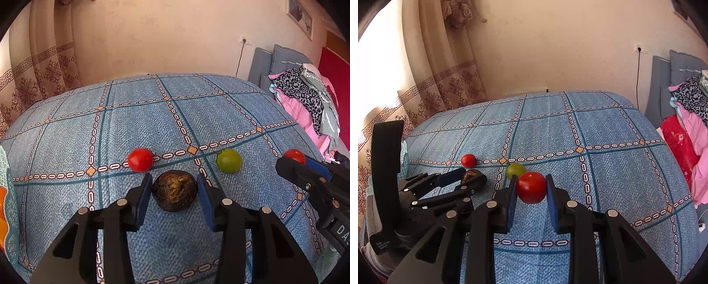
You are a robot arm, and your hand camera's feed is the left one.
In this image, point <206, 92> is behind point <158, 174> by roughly 5.3in.
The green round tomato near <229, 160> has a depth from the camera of 5.4in.
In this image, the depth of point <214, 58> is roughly 40.5in.
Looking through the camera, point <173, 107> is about 8.9in away.
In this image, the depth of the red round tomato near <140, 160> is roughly 5.2in.
